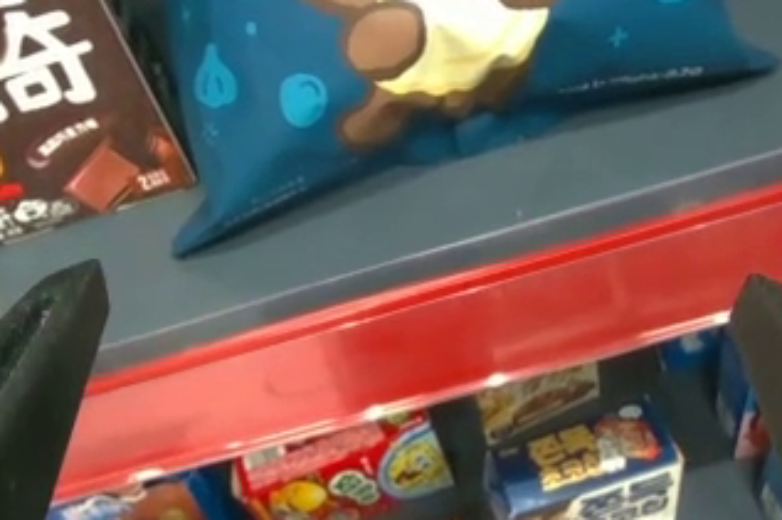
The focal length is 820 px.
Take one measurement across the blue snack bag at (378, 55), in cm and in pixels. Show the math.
True size ≈ 16.6 cm
Edge pixels: (175, 70), (731, 31)
Size in pixels = √((731 − 175)² + (70 − 31)²) = 557 px
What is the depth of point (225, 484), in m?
0.631
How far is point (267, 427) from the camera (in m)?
0.265
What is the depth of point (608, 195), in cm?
24.6
